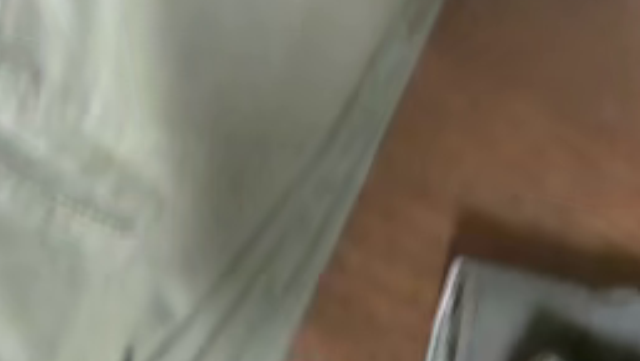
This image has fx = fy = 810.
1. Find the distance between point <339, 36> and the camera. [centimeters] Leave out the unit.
23.7
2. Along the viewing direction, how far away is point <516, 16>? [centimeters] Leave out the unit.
27.5
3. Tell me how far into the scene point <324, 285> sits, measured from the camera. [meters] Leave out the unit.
0.251
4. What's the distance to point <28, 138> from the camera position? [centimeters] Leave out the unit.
22.8
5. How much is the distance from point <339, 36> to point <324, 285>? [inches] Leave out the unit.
2.9
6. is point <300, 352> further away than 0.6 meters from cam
No
